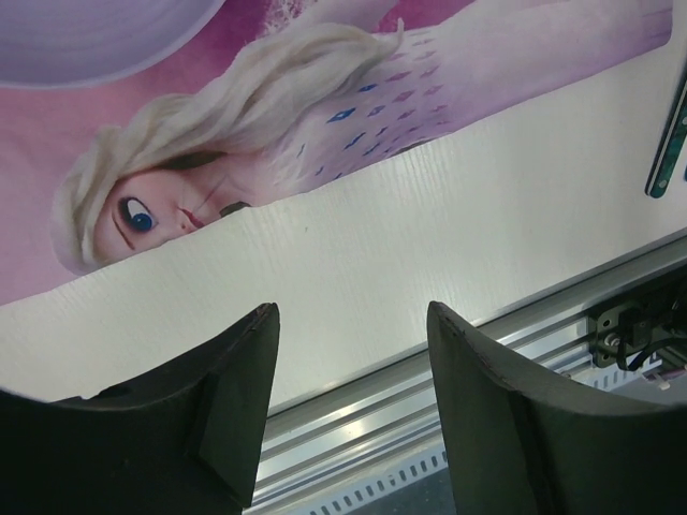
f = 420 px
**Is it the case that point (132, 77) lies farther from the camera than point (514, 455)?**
Yes

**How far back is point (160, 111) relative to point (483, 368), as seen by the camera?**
The depth of point (160, 111) minus the depth of point (483, 368) comes out to 11.9 cm.

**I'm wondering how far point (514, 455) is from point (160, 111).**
The 3D distance between point (160, 111) and point (514, 455) comes to 21.2 cm.

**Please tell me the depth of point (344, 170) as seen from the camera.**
Measured from the camera, point (344, 170) is 24.5 cm away.

